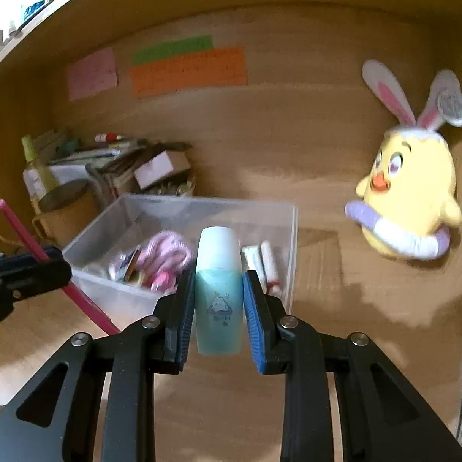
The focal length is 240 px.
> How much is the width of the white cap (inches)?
0.9
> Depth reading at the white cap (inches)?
5.1
